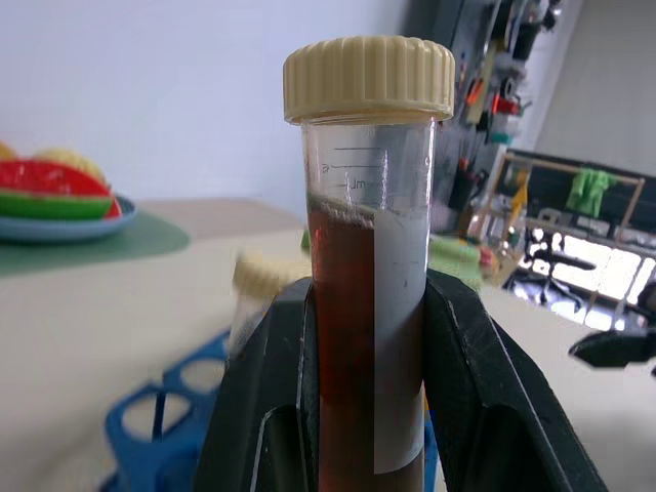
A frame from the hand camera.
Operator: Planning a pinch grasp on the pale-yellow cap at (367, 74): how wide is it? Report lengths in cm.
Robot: 1.2cm
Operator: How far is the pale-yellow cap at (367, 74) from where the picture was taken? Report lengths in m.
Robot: 0.068m
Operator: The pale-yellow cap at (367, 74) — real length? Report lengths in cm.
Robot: 3.2cm
